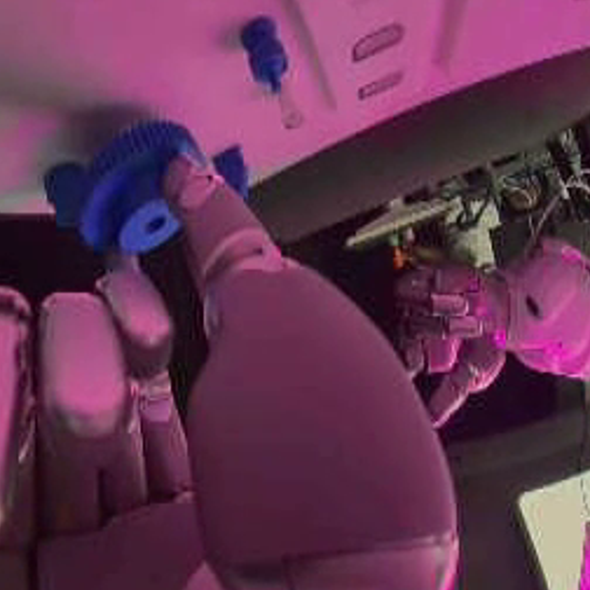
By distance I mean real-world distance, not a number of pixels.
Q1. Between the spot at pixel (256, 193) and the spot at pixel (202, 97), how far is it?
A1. 15.7 cm

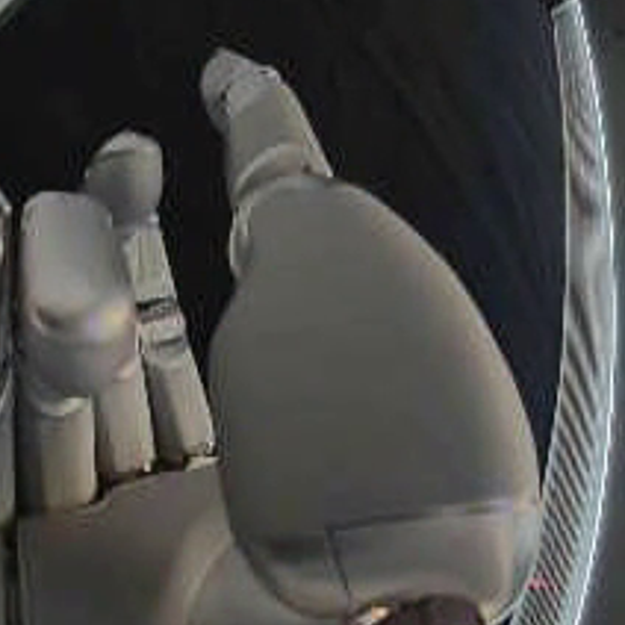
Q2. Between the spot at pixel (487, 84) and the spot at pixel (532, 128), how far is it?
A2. 36.1 cm

